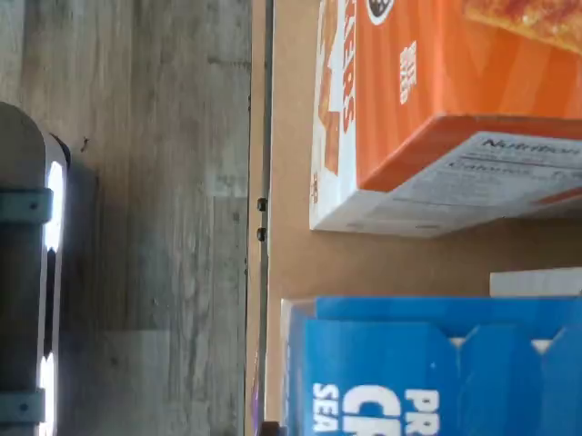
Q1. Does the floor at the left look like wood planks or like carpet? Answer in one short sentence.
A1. The floor looks like wood planks.

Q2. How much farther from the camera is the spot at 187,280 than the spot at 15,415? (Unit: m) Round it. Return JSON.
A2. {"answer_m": 0.38}

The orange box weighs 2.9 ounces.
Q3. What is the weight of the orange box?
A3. 2.9 ounces

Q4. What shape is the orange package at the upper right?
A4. It is a rectangular box.

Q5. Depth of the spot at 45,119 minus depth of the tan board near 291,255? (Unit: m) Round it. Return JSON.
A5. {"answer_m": 0.70}

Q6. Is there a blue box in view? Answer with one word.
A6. Yes

